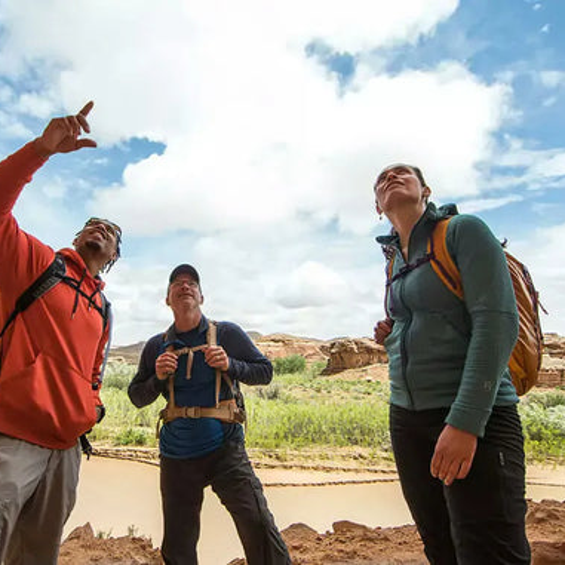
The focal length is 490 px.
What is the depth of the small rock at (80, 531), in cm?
352.9
